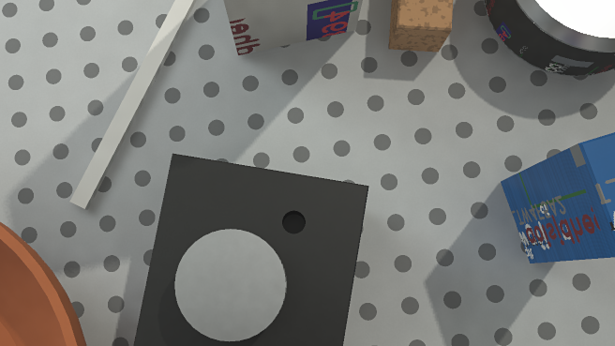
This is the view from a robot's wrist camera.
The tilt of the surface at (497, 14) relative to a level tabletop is 90 deg.
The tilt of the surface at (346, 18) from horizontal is 90 deg.
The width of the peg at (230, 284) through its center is 0.039 m.
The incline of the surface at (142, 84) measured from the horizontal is 1 deg.
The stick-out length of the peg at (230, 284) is 0.017 m.
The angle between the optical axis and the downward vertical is 12 deg.
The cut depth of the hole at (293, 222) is 0.011 m.
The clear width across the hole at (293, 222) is 0.009 m.
